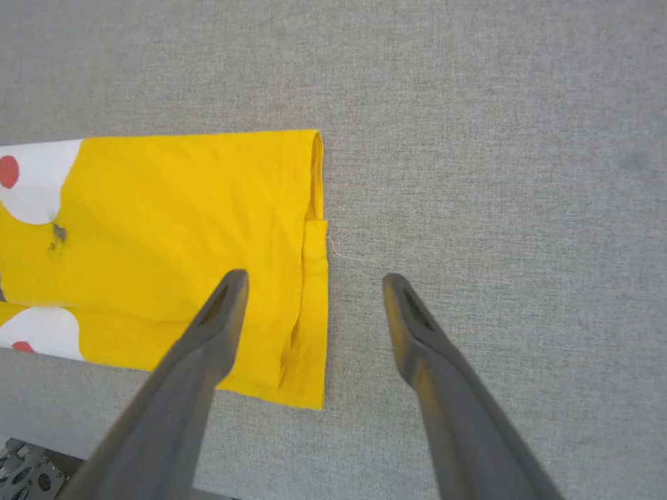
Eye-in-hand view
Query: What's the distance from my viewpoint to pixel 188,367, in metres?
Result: 0.069
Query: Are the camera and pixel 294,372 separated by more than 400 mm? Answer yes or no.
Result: no
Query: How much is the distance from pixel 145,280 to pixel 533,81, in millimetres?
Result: 215
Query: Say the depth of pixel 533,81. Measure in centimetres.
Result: 16.4
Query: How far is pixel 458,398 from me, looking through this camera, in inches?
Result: 2.7
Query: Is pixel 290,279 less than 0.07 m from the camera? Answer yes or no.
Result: no
